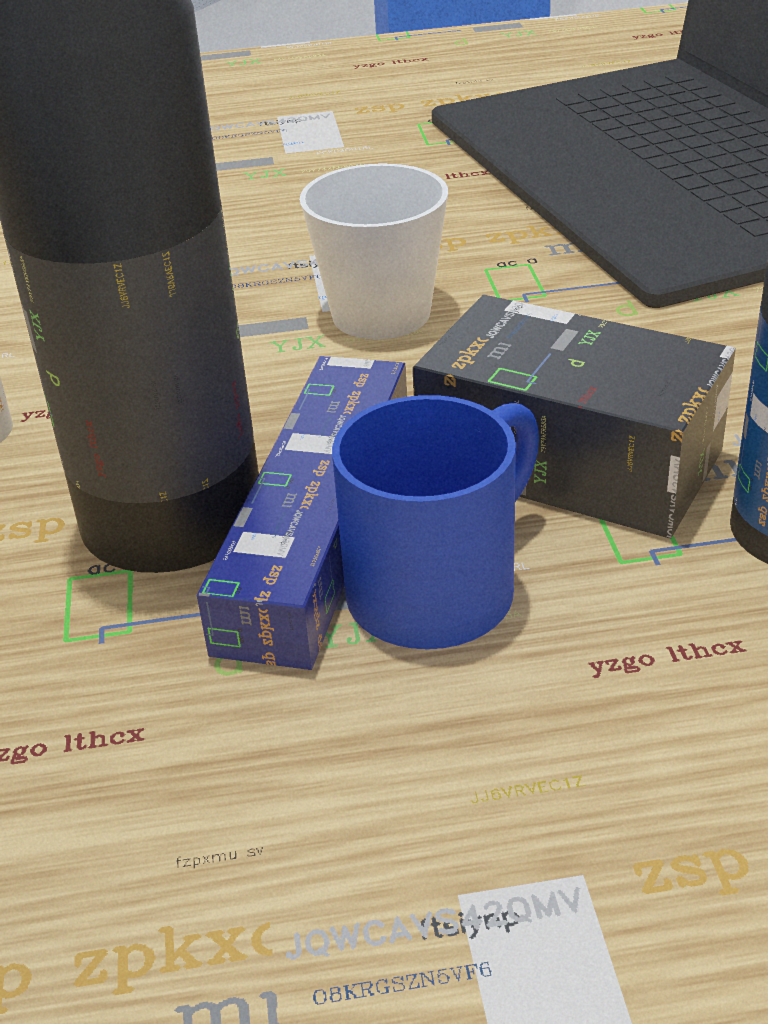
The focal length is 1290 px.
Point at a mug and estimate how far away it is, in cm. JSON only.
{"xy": [431, 542], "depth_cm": 50.2}
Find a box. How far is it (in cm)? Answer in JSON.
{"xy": [594, 405], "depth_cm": 56.7}
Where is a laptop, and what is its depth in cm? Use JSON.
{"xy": [646, 157], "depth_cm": 88.7}
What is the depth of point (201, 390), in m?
0.540
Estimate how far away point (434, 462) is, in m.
0.565
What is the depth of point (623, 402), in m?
0.567
